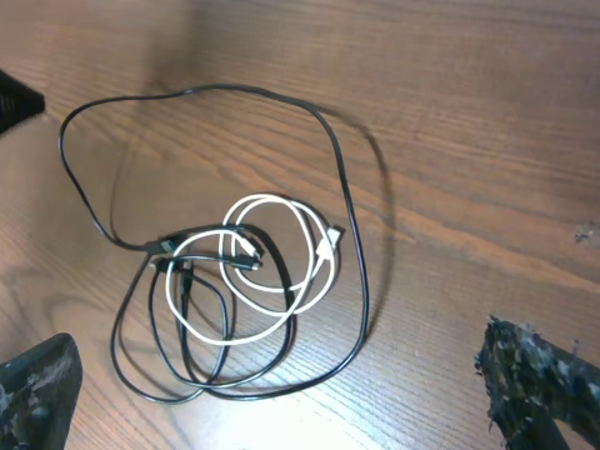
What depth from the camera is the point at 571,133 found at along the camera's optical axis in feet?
1.028

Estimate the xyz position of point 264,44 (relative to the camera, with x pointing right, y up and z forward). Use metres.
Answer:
(-0.039, 0.193, 0.429)

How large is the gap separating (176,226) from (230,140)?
0.355 feet

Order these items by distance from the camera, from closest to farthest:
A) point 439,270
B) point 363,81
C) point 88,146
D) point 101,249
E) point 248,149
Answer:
point 439,270, point 363,81, point 248,149, point 101,249, point 88,146

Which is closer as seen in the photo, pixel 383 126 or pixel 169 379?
pixel 383 126

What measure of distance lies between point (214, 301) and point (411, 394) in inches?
7.62

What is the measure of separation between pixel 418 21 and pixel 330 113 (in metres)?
0.111

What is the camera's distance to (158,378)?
0.401 m

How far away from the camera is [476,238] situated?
32.2 centimetres

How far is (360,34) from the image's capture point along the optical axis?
1.283 ft

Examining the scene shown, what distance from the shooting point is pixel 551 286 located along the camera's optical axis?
0.984 feet

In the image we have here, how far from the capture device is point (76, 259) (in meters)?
0.472

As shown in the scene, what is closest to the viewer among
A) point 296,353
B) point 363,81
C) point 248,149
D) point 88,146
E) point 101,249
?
point 296,353

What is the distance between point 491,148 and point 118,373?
16.47 inches

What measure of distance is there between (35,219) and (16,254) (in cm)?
5.5

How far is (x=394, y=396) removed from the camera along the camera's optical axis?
322 millimetres

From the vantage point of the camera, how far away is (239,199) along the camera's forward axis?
0.405m

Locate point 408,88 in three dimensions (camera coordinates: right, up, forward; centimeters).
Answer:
(9.4, 12.1, 36.4)

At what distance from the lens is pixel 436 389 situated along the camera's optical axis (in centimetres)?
31.3

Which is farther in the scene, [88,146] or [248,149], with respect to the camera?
[88,146]

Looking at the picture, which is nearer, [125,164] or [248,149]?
[248,149]

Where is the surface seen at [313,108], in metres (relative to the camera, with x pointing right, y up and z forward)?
(0.012, 0.113, 0.394)

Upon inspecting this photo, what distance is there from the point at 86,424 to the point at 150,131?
1.100 ft
